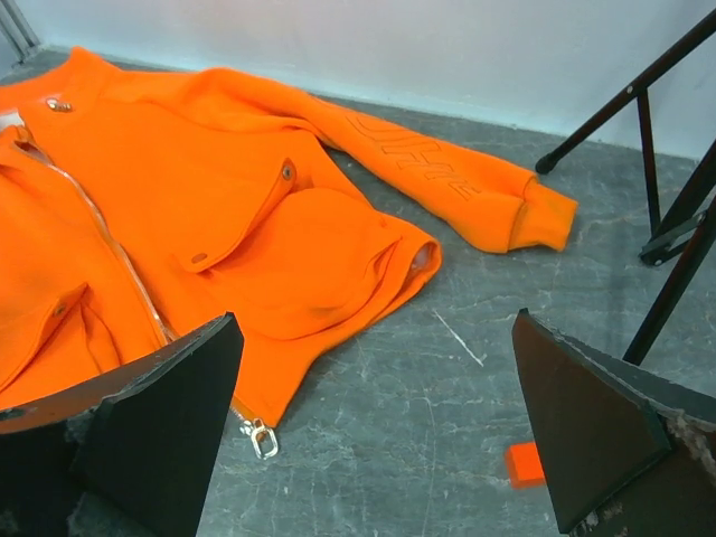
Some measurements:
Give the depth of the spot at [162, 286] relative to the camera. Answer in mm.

460 millimetres

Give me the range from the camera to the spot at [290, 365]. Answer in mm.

399 millimetres

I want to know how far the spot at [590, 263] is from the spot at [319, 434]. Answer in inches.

11.9 inches

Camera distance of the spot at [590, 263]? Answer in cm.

46.3 centimetres

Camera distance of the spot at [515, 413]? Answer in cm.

38.1 centimetres

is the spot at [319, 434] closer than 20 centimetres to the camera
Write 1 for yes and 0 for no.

0

